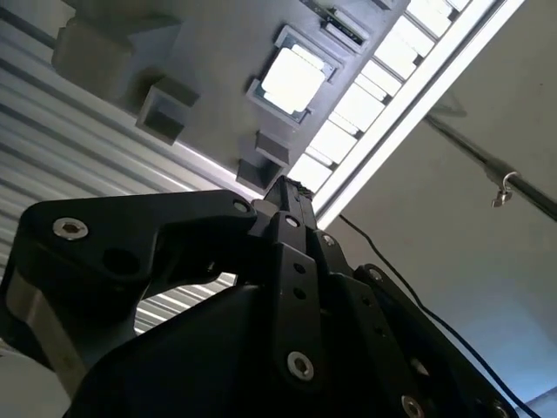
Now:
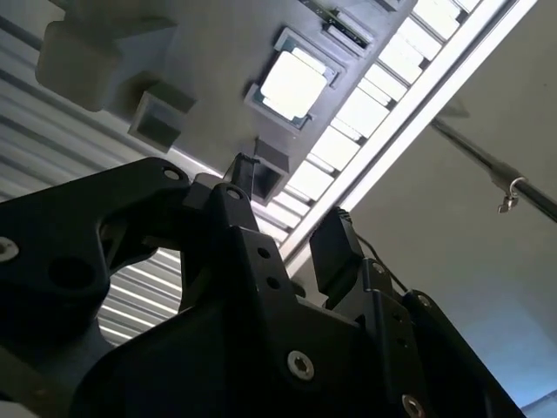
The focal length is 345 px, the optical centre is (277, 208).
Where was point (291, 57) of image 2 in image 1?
[291, 53]
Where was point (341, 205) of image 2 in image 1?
[338, 198]
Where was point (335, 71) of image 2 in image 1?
[333, 67]
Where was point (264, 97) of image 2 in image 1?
[265, 91]
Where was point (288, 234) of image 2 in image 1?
hidden
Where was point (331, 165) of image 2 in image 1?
[329, 157]
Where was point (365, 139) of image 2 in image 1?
[362, 133]
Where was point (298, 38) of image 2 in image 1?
[298, 35]
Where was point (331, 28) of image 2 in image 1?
[328, 25]
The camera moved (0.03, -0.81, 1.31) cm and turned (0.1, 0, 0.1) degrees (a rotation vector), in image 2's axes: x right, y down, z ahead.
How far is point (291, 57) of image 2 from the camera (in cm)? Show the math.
Match in image 1: (291, 53)
Lens distortion: small
Corrected for the turn = (291, 53) rotated by (-0.1, 0, -0.1) degrees = (291, 54)
Shift in y = 54 − 57 = -3 px, too small to triangulate
Depth by eye ≈ 25.9 cm
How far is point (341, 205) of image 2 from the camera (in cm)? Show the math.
Match in image 1: (338, 198)
Lens distortion: small
Corrected for the turn = (338, 198) rotated by (-0.1, 0, -0.1) degrees = (338, 198)
Shift in y = 198 − 205 = -7 px, too small to triangulate
Depth by eye ≈ 35.1 cm
